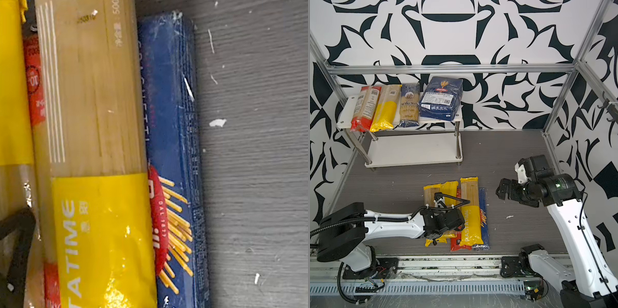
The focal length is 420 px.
depth reading for the dark-blue pack at (179, 160): 30.8 cm
the red pack at (33, 75) depth value: 36.2 cm
depth of point (224, 274): 33.1 cm
lens-to-point (182, 226) distance: 31.0 cm
